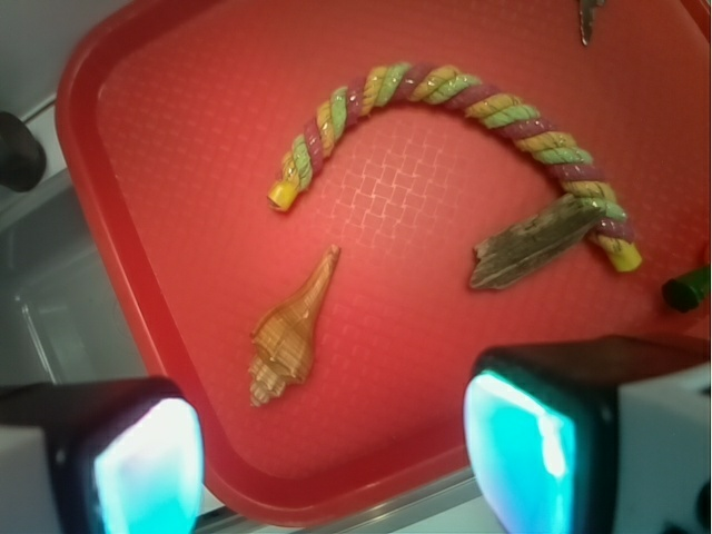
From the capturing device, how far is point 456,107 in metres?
0.178

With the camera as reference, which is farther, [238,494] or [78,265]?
[78,265]

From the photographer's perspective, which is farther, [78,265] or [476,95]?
[78,265]

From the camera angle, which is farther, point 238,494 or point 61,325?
point 61,325

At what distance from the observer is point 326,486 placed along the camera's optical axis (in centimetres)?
17.7

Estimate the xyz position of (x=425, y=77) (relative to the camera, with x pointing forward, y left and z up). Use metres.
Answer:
(0.173, -0.042, 0.094)

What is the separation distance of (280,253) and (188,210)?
0.057 metres

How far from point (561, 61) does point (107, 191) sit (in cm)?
25.7

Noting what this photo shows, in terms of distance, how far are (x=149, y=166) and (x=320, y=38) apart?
0.119 metres

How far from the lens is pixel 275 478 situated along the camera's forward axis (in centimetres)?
18.7

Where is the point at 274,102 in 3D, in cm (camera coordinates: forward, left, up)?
(19.7, 3.5, 9.2)

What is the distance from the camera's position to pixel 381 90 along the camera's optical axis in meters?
0.177

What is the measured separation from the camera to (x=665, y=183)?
0.176 meters

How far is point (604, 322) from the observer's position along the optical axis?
17.6 centimetres

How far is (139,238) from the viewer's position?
0.200 metres

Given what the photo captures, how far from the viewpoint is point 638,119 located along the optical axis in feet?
0.587

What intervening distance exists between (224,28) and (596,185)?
214 millimetres

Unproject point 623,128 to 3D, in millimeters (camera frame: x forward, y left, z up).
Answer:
(179, -150, 76)

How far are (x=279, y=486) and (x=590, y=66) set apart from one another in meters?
0.275

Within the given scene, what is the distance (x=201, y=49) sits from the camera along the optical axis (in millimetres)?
202

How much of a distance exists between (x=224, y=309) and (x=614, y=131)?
0.226 meters
